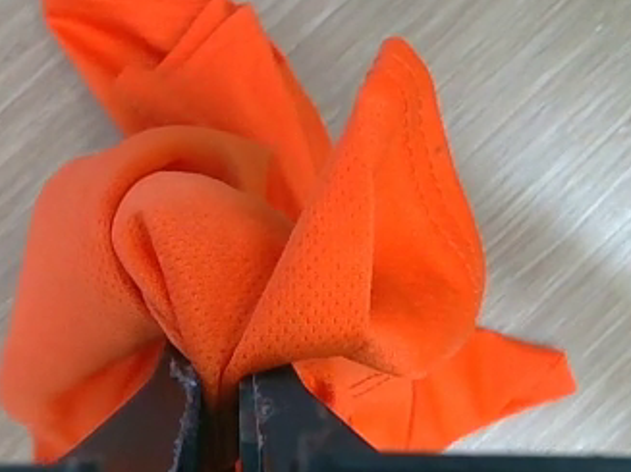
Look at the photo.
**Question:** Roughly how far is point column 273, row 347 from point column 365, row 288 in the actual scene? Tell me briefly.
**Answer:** 0.018 meters or so.

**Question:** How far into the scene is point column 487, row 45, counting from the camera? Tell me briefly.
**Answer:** Roughly 0.426 meters.

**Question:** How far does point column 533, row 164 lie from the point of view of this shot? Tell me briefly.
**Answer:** It's roughly 0.423 meters from the lens.

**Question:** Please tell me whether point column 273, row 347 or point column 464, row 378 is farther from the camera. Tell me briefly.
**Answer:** Point column 464, row 378 sits farther back.

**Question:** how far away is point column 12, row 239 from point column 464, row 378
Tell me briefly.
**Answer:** That's roughly 0.253 meters.

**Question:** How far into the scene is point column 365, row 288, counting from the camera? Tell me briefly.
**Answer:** The depth is 0.120 meters.

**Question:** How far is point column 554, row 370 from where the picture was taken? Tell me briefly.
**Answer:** Close to 0.410 meters.

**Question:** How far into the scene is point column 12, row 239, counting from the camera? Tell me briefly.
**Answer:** Estimated at 0.402 meters.

